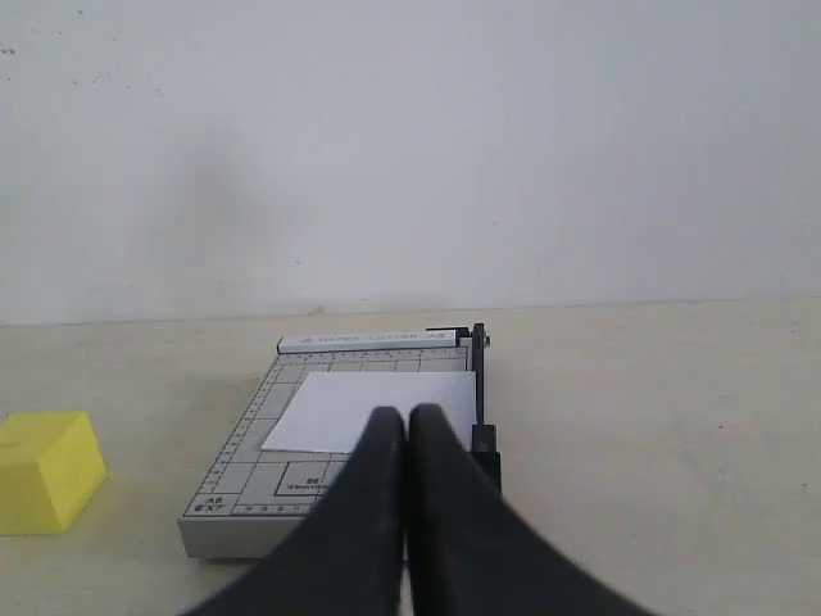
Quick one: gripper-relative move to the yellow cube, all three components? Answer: left by 9.2 inches, then down by 7.7 inches, then forward by 10.2 inches
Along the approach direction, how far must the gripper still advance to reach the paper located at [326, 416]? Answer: 11.9 inches
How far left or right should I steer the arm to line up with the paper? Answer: left by 2.2 inches
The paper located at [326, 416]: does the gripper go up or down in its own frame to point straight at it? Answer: down
